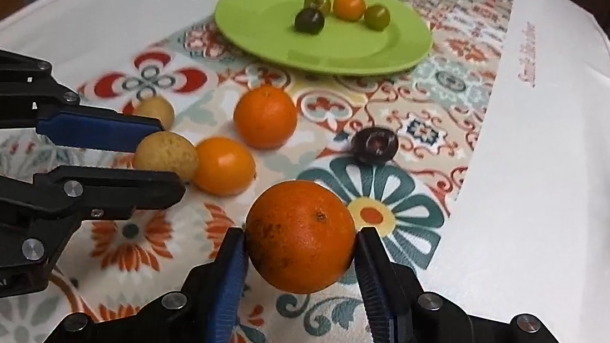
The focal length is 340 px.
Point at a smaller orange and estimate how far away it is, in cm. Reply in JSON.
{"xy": [224, 165], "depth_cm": 17.8}
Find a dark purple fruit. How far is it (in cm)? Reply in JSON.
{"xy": [375, 145], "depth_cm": 20.4}
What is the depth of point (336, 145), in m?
0.23
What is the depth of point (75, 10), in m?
0.35
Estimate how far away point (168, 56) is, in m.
0.28
